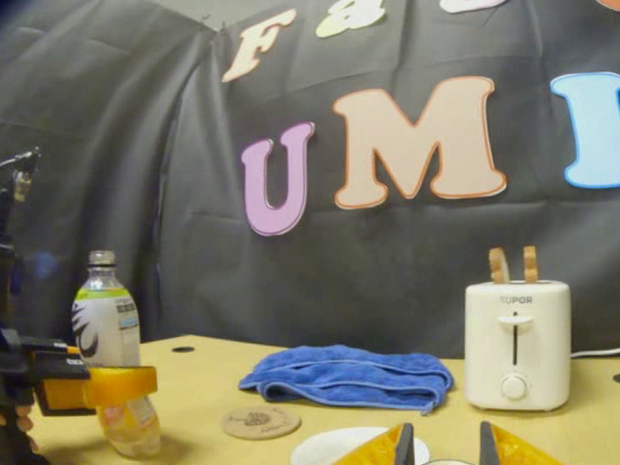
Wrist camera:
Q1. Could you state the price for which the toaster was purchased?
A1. The photo cannot show that.

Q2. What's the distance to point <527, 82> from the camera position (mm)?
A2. 670 millimetres, roughly.

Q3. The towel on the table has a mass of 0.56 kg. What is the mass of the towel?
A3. 0.56 kg

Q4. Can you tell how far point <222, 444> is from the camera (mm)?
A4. I'd say 332 millimetres.

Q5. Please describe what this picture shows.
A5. The picture shows a table holding a white toaster with bread in it, a folded blue towel, a round coaster and a plastic bottle beside a gripper, in front of a black backdrop with colorful letters.

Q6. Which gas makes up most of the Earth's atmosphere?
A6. Nitrogen

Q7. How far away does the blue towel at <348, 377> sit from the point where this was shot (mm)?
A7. 474 millimetres, roughly.

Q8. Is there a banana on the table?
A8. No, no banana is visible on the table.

